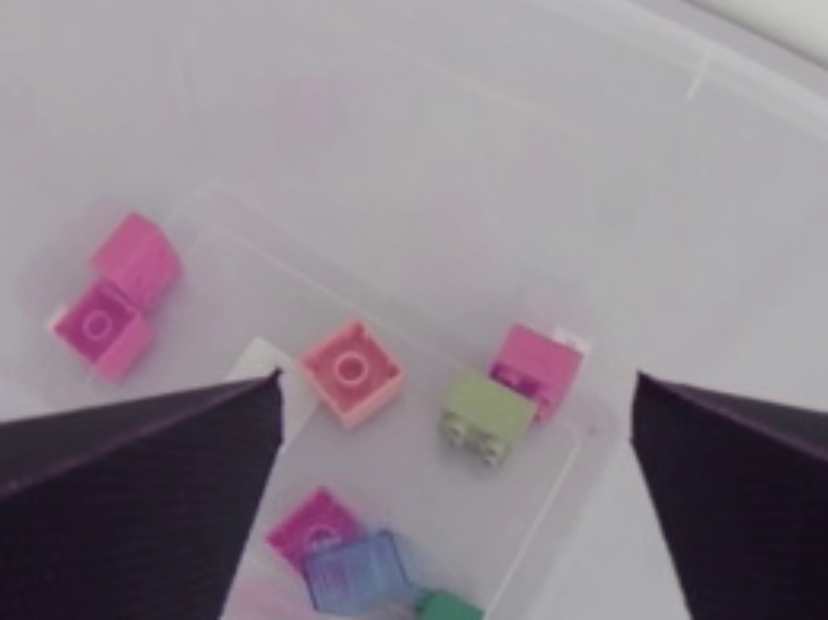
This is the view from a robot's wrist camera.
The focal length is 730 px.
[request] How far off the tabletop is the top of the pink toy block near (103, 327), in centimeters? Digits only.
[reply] 2.4
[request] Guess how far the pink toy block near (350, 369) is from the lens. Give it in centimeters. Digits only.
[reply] 28.2
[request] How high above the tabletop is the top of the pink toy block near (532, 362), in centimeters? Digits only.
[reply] 3.6
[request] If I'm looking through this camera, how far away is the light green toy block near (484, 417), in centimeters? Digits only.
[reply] 26.3
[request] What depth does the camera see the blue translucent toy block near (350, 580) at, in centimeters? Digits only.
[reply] 22.1
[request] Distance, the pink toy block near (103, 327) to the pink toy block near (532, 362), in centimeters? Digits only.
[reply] 18.1
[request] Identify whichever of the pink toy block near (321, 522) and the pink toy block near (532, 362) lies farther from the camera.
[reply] pink toy block near (532, 362)
